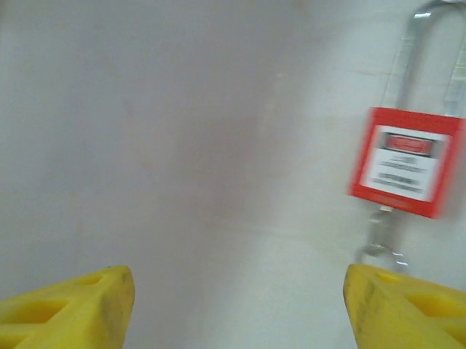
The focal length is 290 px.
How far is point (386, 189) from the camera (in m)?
0.132
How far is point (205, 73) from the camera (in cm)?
21.4
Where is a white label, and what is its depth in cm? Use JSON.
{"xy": [405, 160], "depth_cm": 12.8}
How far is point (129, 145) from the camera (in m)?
0.255
